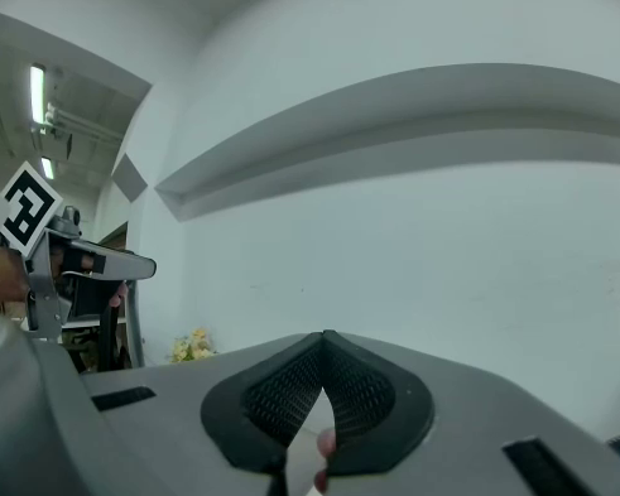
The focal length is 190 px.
How much farther into the scene does the spot at (225,171) lie than the spot at (332,297)? Reply in plain English.
Roughly 20.8 centimeters.
I want to know how far the spot at (332,297) is from the spot at (393,210). Reply in plain English.
roughly 25.9 centimeters
Please verify whether the lens is less than 18 centimeters from the spot at (311,76).
No
Along the viewing direction, how far away is the spot at (393,210)? Reply in plain English.
I'd say 41.4 centimeters.
